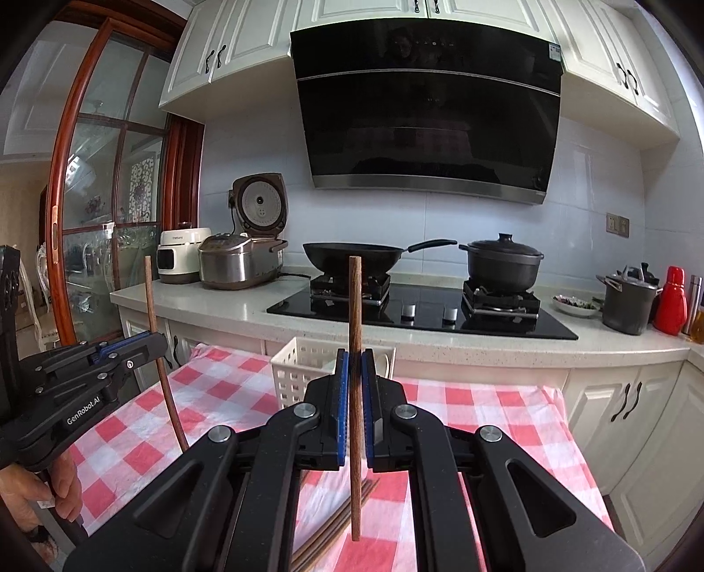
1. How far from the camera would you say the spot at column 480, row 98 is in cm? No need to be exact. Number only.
64
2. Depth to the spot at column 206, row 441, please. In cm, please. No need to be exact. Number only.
6
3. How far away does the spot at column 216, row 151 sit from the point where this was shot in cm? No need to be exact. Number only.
118
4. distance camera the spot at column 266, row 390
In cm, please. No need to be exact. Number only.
49
